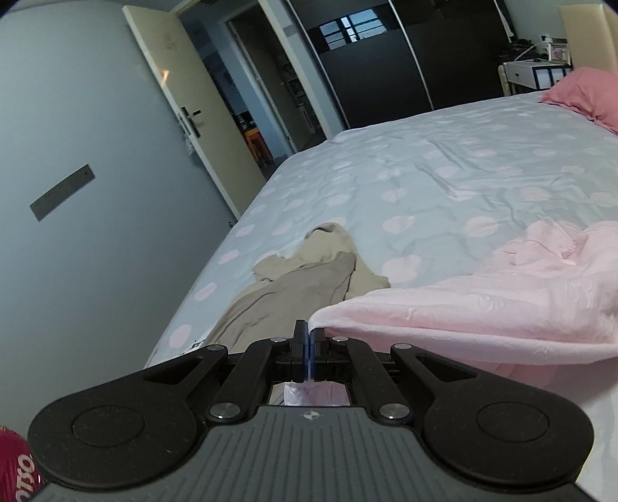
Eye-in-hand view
Input: The surface at <204, 324> nearer to the lens than the surface at <337, 419>? (yes/no)
Output: No.
Input: Report the depth value at the surface at <467, 147>. Measure in centimeters.
Output: 76.3 centimetres.
Input: Is the surface at <327, 189> nearer than 60 centimetres to the camera or not? (yes/no)
Output: No.
Input: Checking: how far is the surface at <449, 65> from my camera right now (centimeters)?
Output: 170.8 centimetres.
